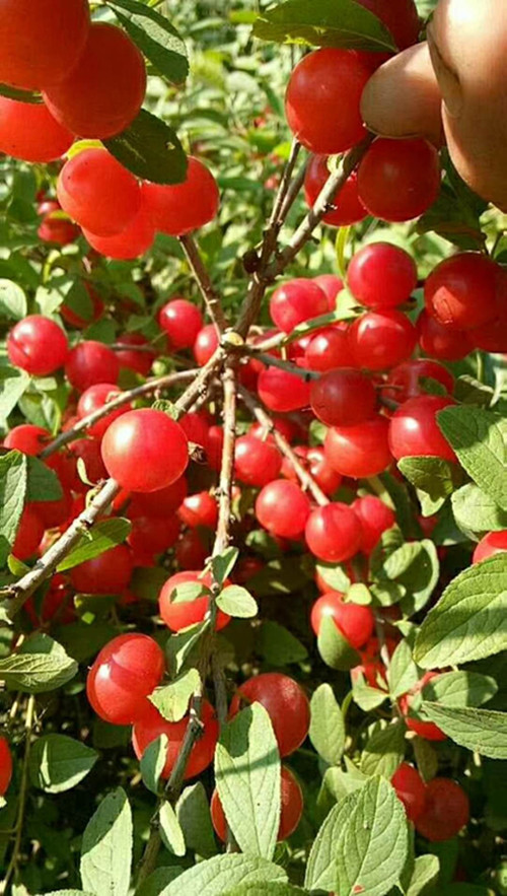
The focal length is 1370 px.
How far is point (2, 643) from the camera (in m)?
0.280
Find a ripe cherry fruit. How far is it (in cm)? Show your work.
Location: (327, 98)
Edges: (319, 152), (335, 49)
Span in the image = sqrt((335 - 319)^2 + (152 - 49)^2) = 104 px
Actual span ≈ 1.8 cm
Depth = focal length * actual span / span in the image = 1370 * 1.8 / 104 = 23.7 cm
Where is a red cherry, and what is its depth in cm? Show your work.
Location: (100, 85)
Edges: (77, 133), (126, 33)
Span in the image = sqrt((126 - 77)^2 + (133 - 33)^2) = 111 px
Actual span ≈ 1.8 cm
Depth = focal length * actual span / span in the image = 1370 * 1.8 / 111 = 22.2 cm
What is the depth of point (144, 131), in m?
0.242
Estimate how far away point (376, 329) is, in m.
0.292
